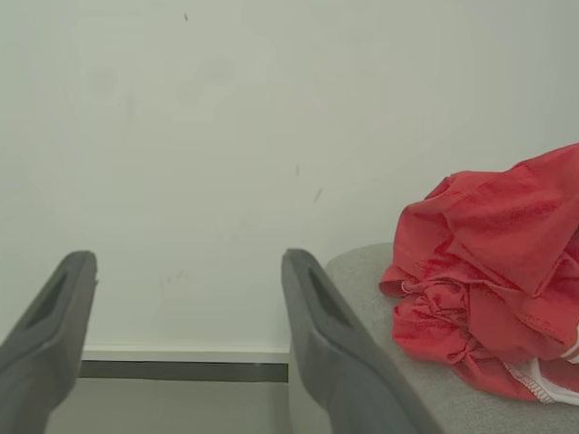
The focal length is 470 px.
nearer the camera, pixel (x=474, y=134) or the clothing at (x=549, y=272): clothing at (x=549, y=272)
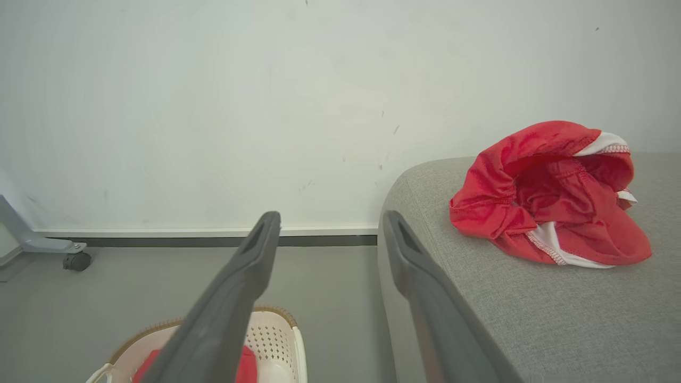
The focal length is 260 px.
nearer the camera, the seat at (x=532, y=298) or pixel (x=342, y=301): seat at (x=532, y=298)
